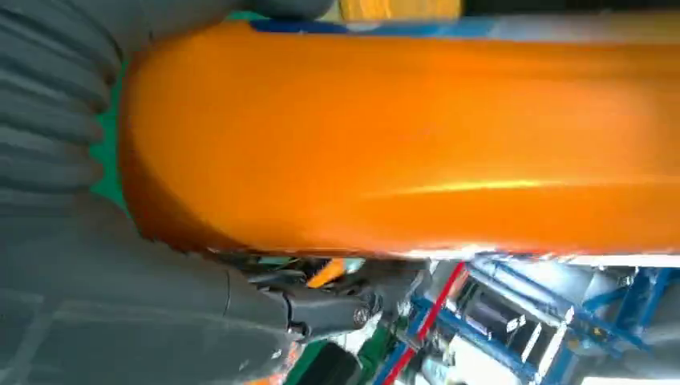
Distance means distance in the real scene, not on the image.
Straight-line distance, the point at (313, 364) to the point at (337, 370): 6.0 centimeters.
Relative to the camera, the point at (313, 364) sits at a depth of 82.9 centimeters.
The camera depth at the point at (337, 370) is 82.1 centimeters.
